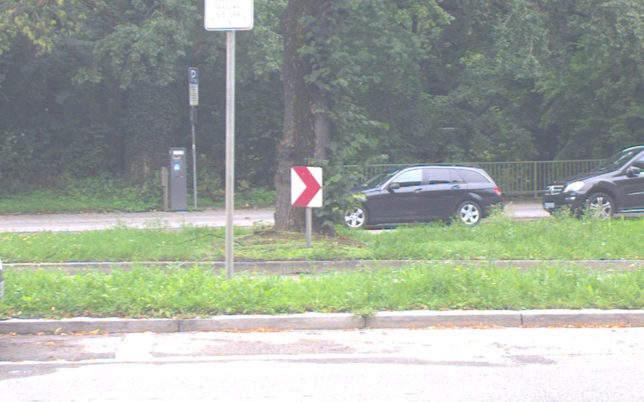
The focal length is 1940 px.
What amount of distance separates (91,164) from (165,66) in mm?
3389

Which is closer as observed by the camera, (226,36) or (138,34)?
(138,34)

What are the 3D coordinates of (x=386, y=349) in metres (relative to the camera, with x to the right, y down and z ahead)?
(0.47, 1.08, 14.22)

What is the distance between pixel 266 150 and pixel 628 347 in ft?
135

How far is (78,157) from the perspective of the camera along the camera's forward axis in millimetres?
52994

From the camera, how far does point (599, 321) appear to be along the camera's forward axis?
15.1 meters

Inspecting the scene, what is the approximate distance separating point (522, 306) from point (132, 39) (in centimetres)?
3484

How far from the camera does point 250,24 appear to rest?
158ft

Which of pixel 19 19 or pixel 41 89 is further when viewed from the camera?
pixel 41 89

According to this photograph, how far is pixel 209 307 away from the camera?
49.8 feet

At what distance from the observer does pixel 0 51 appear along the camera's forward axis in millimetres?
48258

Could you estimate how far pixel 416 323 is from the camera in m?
15.0

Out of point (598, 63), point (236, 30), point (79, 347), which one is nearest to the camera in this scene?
point (79, 347)

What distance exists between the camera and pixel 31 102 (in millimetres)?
55349

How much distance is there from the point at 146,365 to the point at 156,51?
3484cm

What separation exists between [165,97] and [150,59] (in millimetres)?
4467

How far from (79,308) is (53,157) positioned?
38.4 m

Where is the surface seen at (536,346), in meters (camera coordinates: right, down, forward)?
(1.58, 1.07, 14.38)

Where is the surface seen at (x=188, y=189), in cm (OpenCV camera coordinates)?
(-340, -30, 4926)

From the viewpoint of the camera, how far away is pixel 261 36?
161ft

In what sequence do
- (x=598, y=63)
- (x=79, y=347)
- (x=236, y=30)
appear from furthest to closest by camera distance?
(x=598, y=63), (x=236, y=30), (x=79, y=347)

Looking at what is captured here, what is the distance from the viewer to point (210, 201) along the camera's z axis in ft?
166

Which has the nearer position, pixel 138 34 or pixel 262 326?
pixel 262 326
